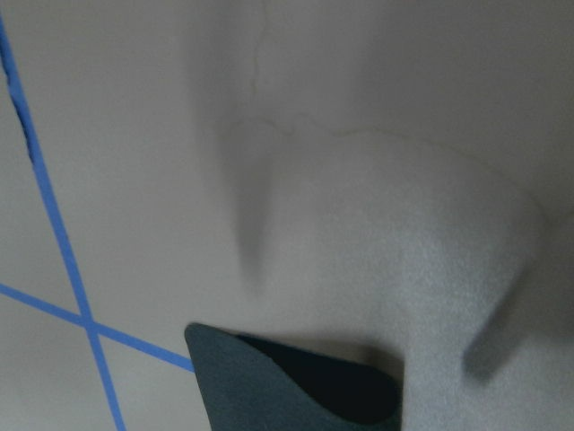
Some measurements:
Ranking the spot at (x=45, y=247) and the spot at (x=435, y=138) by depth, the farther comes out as the spot at (x=45, y=247).
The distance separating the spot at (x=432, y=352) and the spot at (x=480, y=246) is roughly 48 millimeters.
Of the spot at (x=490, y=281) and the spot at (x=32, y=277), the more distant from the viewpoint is the spot at (x=32, y=277).
